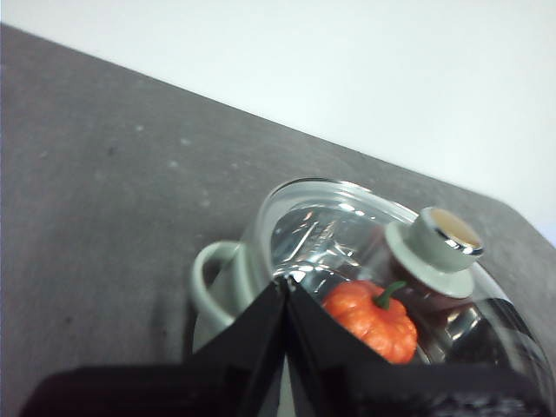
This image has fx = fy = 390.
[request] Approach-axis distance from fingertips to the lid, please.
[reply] 233 millimeters.
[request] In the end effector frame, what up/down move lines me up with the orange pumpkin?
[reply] I'd say 110 millimeters down.
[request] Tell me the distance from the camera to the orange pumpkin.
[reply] I'd estimate 295 millimeters.
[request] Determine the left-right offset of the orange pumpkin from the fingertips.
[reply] Close to 67 millimeters to the right.
